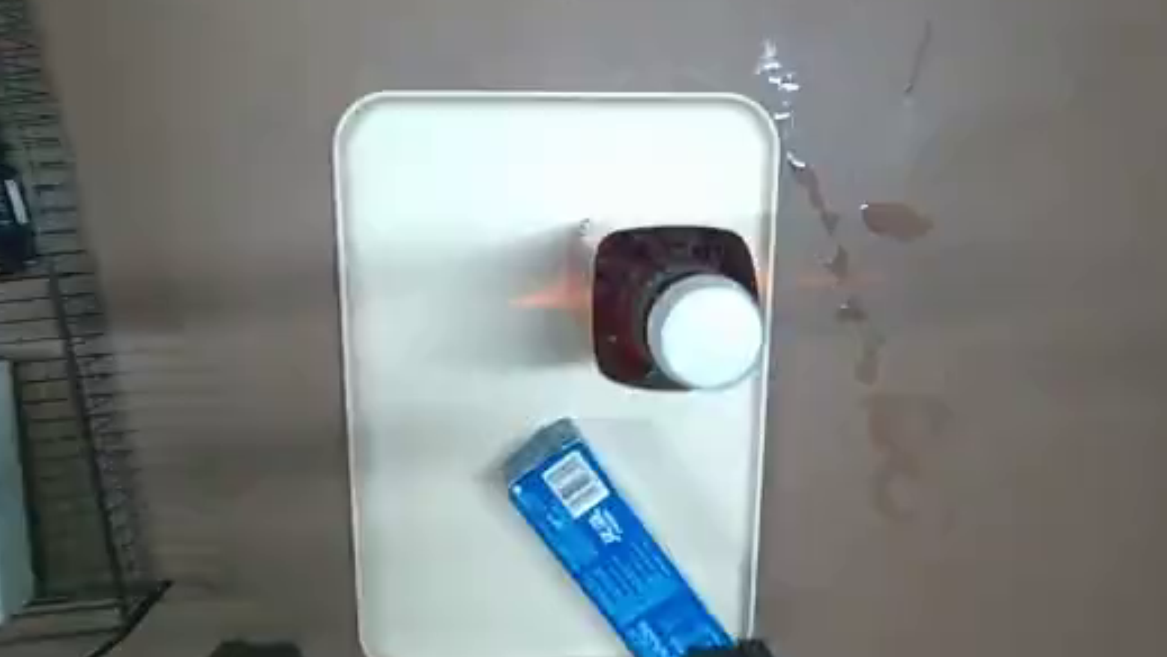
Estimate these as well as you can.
Operator: which one is more distant the cap or the white tray
Robot: The white tray
Operator: I'd like to know the width of the cap.
Robot: 4.1cm
